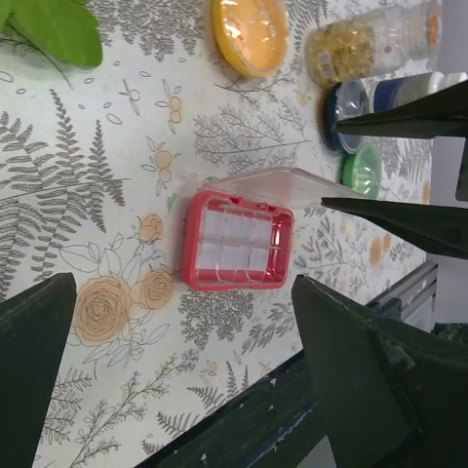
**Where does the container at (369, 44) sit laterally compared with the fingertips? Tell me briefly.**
145 mm to the right.

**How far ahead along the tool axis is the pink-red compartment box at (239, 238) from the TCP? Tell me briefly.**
103 mm forward.

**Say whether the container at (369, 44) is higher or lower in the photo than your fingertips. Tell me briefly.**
In the photo, the container at (369, 44) appears higher than the fingertips.

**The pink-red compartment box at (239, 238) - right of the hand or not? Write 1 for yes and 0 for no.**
1

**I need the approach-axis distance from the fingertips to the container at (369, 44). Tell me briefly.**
Roughly 232 mm ahead of the tips.

